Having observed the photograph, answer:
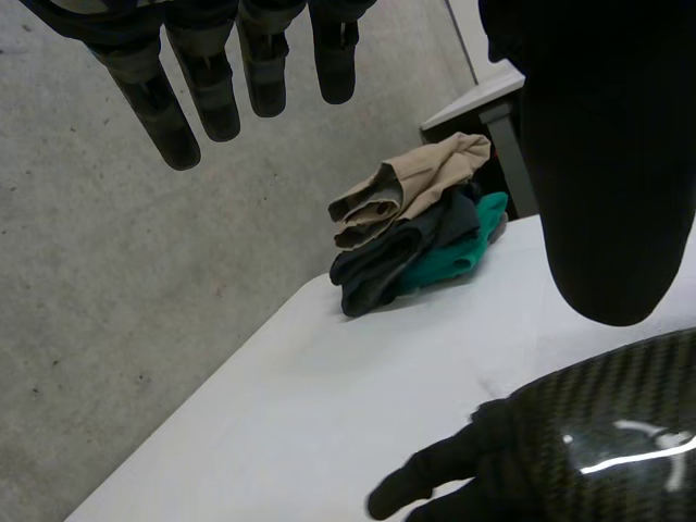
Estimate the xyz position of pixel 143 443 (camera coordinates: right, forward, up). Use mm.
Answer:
(-303, 623, -263)

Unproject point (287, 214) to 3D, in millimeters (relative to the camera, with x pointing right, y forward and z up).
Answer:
(-141, 984, 115)

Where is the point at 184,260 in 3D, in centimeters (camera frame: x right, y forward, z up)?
(-28.8, 74.4, 0.7)

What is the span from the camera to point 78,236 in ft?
2.016

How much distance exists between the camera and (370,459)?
37.5 cm

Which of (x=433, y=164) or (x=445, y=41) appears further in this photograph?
(x=445, y=41)

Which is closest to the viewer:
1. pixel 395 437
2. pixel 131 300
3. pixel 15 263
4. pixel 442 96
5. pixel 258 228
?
pixel 395 437

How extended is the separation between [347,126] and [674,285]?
1.020 m

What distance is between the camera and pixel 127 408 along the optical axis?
2.028ft

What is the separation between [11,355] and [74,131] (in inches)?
13.21

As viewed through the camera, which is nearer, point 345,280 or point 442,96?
point 345,280

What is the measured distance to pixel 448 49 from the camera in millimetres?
2255

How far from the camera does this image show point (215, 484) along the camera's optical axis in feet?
1.452

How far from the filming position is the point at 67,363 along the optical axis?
1.870 ft

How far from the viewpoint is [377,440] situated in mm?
392

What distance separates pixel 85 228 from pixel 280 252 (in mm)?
395

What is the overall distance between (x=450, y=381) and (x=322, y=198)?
29.74 inches

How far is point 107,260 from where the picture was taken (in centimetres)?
64.0

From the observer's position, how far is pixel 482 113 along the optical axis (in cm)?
159.1

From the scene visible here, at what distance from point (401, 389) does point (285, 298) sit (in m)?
0.518

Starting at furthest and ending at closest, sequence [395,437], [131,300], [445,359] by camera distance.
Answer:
1. [131,300]
2. [445,359]
3. [395,437]

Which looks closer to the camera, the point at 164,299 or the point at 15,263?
the point at 15,263

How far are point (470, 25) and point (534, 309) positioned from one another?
7.283 feet
